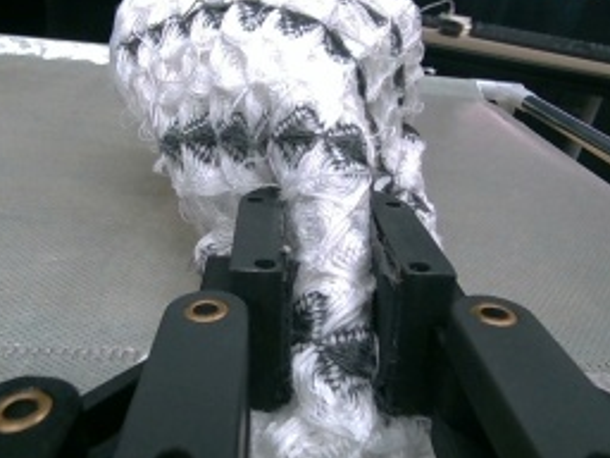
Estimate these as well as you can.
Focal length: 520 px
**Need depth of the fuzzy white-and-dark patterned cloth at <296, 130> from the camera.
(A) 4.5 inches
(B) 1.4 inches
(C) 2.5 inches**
A

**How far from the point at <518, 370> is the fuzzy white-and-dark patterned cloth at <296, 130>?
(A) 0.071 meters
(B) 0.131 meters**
A

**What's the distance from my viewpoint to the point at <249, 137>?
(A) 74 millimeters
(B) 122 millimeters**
B

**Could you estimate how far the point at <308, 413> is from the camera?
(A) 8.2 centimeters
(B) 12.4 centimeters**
A

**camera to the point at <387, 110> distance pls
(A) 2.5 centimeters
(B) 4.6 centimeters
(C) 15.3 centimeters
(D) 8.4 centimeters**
C

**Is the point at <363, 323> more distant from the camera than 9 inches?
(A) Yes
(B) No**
B

